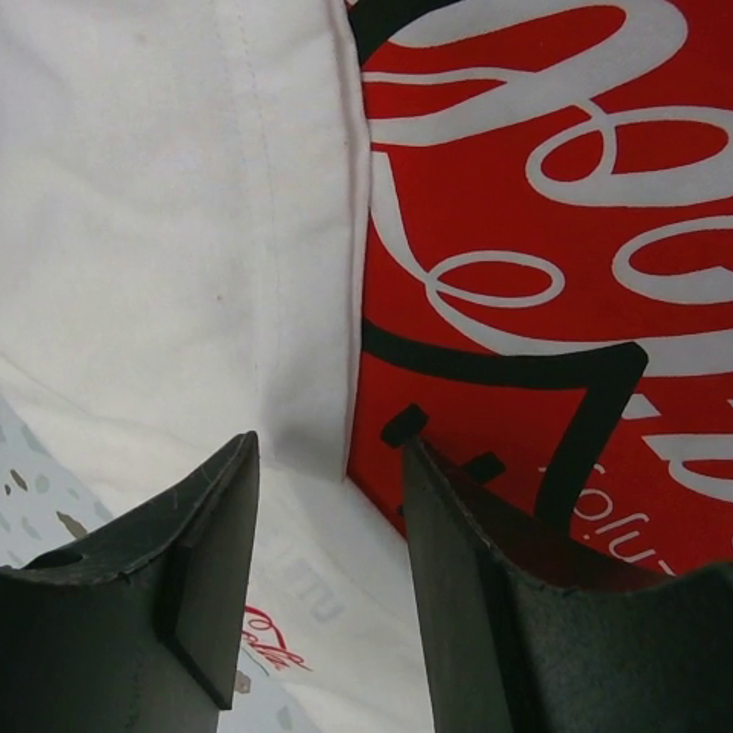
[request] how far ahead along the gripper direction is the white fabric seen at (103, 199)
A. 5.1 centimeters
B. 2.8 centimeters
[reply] A
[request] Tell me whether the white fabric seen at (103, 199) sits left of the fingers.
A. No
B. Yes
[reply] B
